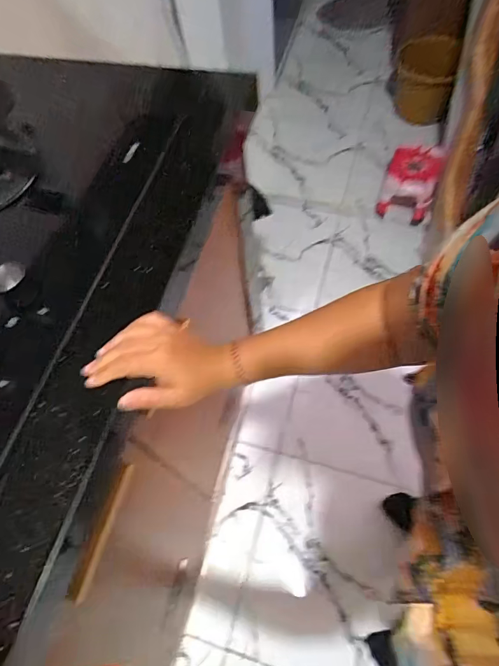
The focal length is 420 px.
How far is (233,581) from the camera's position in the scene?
1103 mm

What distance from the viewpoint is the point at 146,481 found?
1178 millimetres

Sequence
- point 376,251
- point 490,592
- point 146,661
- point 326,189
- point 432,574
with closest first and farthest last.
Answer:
point 490,592
point 432,574
point 146,661
point 376,251
point 326,189

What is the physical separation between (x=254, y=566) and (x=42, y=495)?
2.947 feet

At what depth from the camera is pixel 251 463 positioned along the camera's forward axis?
1245 millimetres

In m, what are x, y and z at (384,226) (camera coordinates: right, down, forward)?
(0.518, -0.408, 1.600)

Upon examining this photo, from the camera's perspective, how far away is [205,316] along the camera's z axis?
60.61 inches

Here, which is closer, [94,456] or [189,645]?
[94,456]

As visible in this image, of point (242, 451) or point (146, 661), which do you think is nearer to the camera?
point (146, 661)

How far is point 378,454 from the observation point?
4.009 feet

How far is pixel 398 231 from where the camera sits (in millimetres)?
1582

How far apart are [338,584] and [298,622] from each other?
0.136 metres

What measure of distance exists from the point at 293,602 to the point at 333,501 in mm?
271

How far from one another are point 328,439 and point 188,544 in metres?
0.499

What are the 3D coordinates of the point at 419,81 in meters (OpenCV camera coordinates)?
(0.739, -1.089, 1.804)

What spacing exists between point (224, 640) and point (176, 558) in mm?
224

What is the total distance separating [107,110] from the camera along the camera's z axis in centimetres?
86.7

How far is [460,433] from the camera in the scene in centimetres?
29.7

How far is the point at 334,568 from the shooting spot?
1100 mm

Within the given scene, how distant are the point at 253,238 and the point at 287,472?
2.883 feet

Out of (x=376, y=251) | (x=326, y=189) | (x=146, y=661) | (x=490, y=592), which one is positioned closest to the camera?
(x=490, y=592)

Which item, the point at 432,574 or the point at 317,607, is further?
the point at 317,607

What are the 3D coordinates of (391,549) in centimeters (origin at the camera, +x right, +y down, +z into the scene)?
(37.7, 57.2, 110.1)
